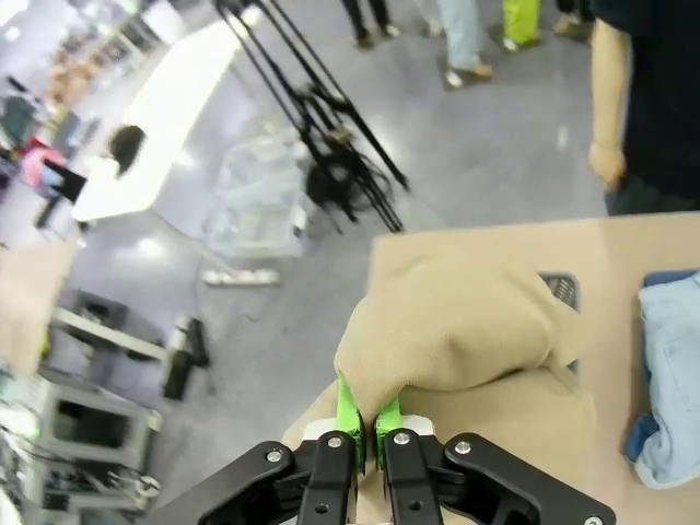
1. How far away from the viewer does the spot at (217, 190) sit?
2.22 m
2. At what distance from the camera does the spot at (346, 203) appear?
1.86 m
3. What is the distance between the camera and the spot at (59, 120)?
4.34 m
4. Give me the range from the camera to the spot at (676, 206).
0.61 m
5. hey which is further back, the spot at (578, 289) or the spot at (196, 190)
The spot at (196, 190)
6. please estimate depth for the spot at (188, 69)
1.57 m
